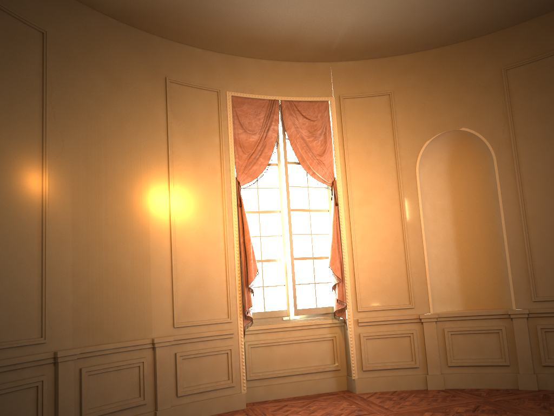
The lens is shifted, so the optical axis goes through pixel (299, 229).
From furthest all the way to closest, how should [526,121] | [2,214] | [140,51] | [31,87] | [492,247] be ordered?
[492,247] → [526,121] → [140,51] → [31,87] → [2,214]

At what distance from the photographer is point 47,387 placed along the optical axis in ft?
13.1

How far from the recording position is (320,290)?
6.12 meters

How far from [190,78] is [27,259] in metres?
2.83

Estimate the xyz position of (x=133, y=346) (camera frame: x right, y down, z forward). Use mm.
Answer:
(-1632, 1151, 4737)

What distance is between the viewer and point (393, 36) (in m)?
5.85

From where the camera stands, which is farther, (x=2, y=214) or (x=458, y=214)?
(x=458, y=214)

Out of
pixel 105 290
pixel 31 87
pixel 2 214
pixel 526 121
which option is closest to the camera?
pixel 2 214

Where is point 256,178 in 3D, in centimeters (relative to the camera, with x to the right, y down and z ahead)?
(-53, -64, 593)

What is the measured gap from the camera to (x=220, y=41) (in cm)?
570

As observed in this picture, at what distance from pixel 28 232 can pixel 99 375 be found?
4.78 ft

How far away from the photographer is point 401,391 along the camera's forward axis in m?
5.72

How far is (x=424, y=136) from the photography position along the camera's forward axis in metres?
6.14

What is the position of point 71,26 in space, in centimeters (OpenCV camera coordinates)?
(-222, -198, 467)

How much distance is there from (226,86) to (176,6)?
1168 millimetres

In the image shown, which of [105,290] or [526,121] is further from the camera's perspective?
[526,121]

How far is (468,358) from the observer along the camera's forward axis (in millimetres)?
5699

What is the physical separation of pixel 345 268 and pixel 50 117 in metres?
3.62

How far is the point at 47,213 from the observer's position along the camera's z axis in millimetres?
4176

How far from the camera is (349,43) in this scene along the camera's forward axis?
234 inches

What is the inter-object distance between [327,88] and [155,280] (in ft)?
10.9

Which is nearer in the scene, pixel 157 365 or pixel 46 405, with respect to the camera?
pixel 46 405

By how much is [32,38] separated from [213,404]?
3991mm
